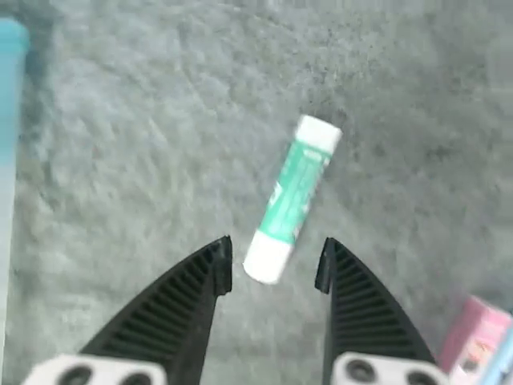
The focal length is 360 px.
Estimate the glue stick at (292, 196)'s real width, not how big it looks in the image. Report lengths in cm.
2.1 centimeters
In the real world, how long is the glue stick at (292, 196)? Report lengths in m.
0.092 meters
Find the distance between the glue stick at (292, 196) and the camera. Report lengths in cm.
19.1 centimeters
